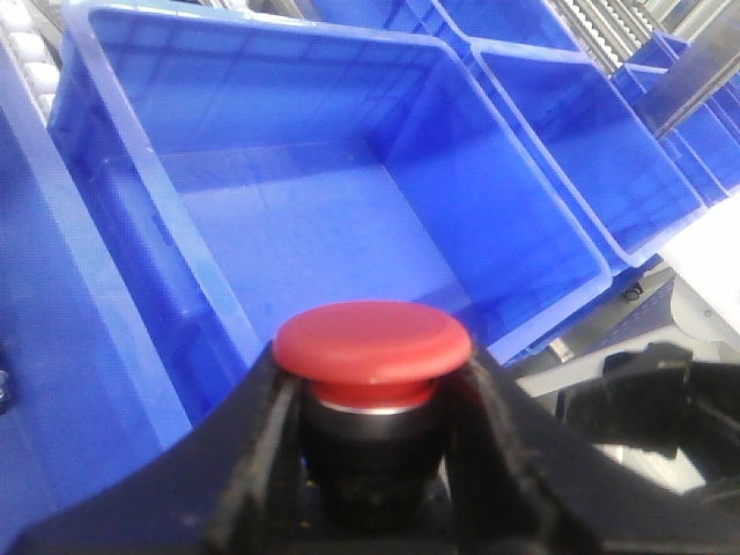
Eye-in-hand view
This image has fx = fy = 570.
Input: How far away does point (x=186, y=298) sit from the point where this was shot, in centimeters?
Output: 30.1 cm
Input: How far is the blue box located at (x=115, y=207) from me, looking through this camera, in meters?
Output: 0.325 m
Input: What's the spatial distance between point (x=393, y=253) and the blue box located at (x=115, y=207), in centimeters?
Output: 37.1 cm
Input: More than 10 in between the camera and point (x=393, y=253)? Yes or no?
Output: Yes
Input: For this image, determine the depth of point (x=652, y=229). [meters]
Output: 0.993 m
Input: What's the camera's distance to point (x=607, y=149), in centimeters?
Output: 101.8 cm
